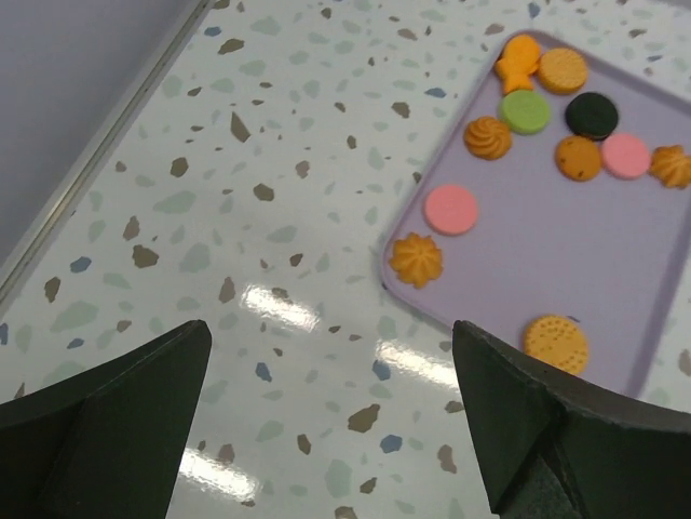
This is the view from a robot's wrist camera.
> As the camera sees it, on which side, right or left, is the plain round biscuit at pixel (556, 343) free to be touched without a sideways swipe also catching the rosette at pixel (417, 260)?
right
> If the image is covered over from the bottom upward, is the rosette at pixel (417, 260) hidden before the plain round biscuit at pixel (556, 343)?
no
